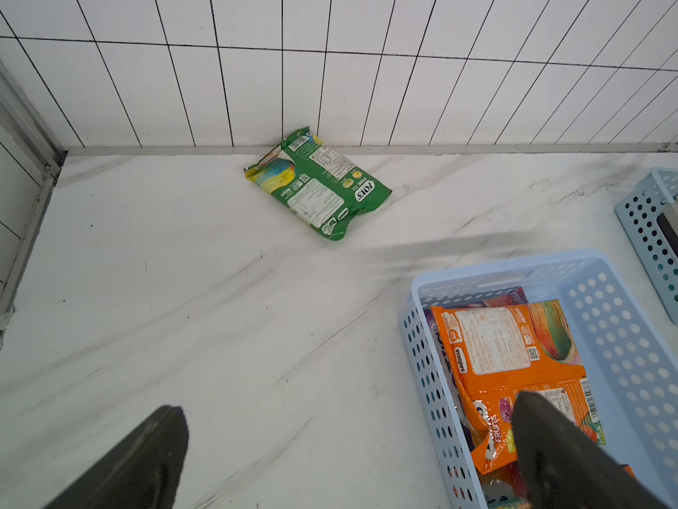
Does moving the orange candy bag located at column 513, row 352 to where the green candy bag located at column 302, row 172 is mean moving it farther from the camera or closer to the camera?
farther
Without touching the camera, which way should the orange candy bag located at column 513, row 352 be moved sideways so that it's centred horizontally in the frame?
left
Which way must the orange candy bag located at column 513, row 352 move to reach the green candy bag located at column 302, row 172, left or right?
left
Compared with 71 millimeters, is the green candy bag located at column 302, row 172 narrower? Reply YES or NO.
NO
